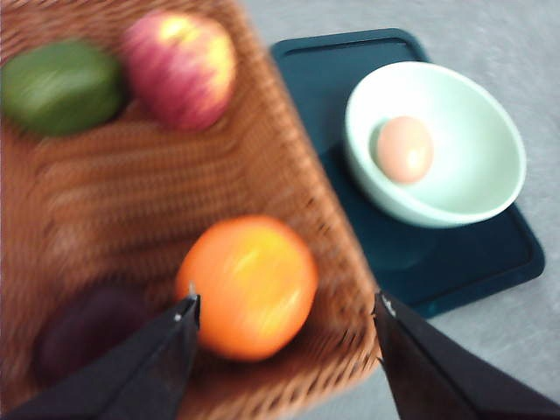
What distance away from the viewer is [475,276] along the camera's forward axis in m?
0.316

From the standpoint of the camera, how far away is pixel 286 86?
1.150ft

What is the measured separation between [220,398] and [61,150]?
0.641ft

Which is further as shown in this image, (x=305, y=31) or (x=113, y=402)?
(x=305, y=31)

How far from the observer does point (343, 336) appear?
22.2 centimetres

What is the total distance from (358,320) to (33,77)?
23.3 centimetres

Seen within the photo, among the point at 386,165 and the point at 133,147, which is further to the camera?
the point at 386,165

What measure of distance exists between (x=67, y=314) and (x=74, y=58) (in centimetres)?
15.6

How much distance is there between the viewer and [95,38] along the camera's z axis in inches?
11.38

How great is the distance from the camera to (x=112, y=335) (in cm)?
18.0

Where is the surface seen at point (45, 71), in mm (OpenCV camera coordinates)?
(-145, -81, 235)

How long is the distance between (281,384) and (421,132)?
0.771 ft

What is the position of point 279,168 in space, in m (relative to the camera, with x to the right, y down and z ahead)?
(-0.008, -0.027, 0.265)

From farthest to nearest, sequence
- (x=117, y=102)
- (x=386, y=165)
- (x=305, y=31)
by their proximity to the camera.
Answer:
(x=305, y=31)
(x=386, y=165)
(x=117, y=102)

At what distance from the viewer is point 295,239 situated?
0.744 feet

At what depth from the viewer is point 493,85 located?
42.3 cm

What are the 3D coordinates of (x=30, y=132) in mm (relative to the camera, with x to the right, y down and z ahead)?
(-165, -48, 252)

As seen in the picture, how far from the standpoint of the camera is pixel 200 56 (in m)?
0.248

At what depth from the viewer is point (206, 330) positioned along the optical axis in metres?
0.206

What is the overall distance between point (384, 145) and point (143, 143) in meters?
0.188

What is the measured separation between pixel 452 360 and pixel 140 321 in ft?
0.483

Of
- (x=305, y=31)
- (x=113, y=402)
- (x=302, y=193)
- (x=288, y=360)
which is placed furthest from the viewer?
(x=305, y=31)
